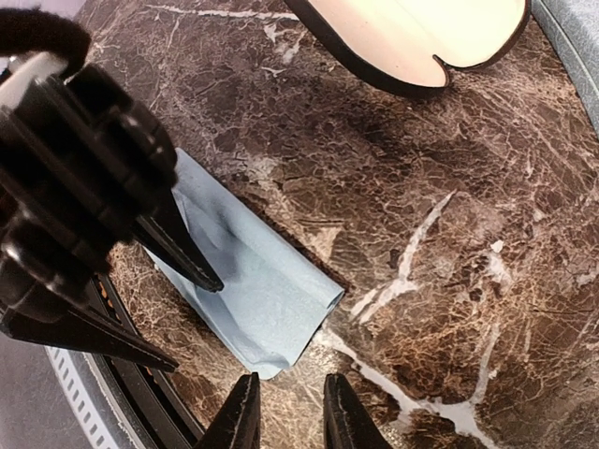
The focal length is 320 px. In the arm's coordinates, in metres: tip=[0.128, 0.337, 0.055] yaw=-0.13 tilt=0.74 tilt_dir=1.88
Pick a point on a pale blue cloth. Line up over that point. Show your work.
Pale blue cloth: at (275, 299)
Going straight down, the gripper lands at: (330, 359)
Offset right in the picture ≈ -0.027 m
Offset up in the picture ≈ 0.028 m
Picture right, in the arm's axes = (cos(yaw), sin(yaw)) = (cos(-0.13), sin(-0.13)) = (0.992, -0.130)
Picture up, in the arm's axes = (-sin(yaw), cos(yaw)) = (0.130, 0.992)
Move = offset right · picture right + offset up · picture up = -0.027 · (0.992, -0.130) + 0.028 · (0.130, 0.992) = (-0.023, 0.031) m
Target = tip + move = (0.128, 0.337) + (-0.023, 0.031) = (0.105, 0.368) m
Distance to move = √((-0.023)² + 0.031²) = 0.039 m
Lined up before the move (within 0.02 m)? 0.039 ≥ 0.02, so no
